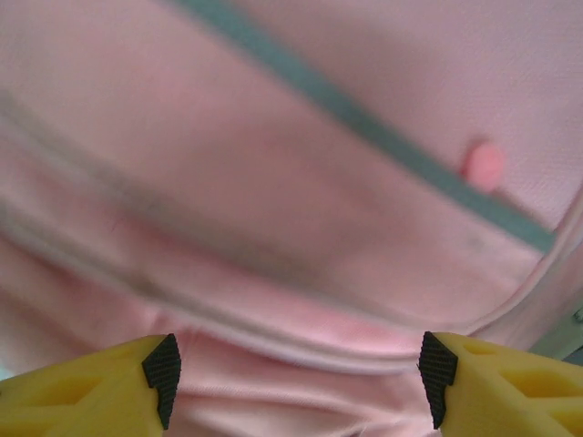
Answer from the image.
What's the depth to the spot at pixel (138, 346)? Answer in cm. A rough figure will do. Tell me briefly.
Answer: I'd say 8 cm.
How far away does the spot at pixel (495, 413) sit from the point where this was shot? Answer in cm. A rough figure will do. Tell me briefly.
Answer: About 6 cm from the camera.
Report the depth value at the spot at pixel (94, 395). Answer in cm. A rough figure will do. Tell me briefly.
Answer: Roughly 6 cm.
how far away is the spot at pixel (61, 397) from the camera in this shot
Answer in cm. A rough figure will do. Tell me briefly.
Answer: 7 cm, roughly.
